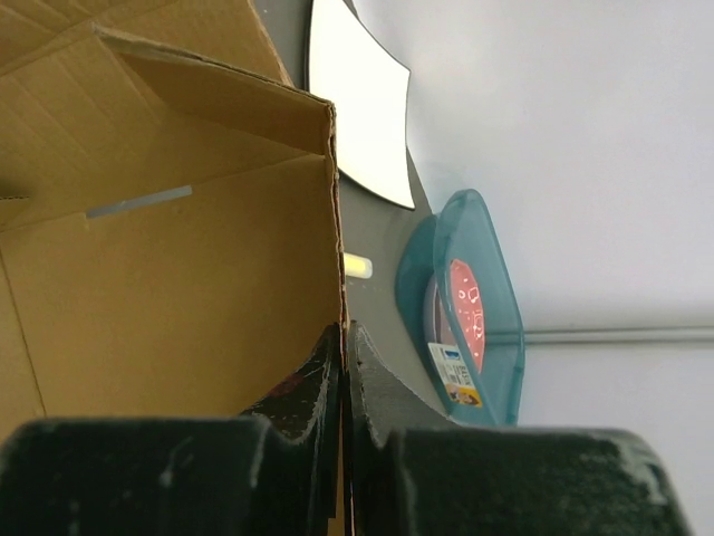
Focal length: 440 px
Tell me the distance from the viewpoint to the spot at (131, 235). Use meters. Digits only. 0.192
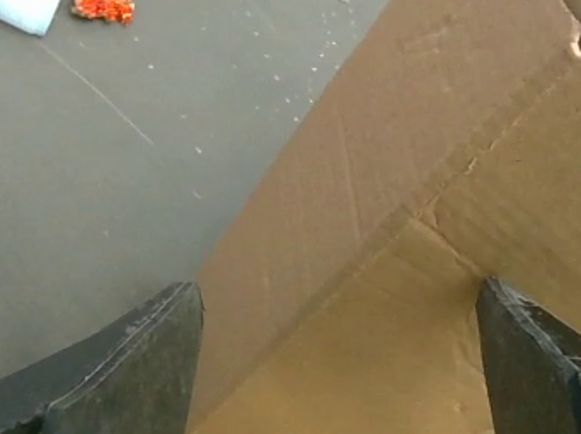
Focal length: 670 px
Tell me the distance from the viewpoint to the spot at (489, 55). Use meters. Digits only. 0.127
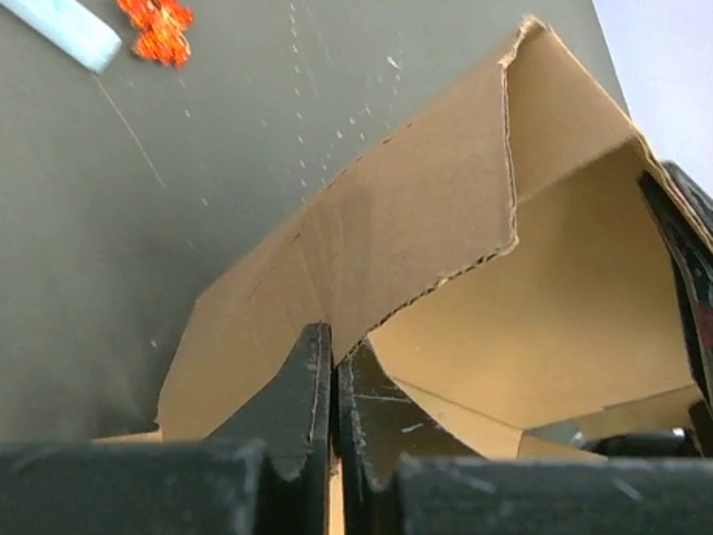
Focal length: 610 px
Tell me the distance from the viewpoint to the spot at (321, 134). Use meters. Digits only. 0.372
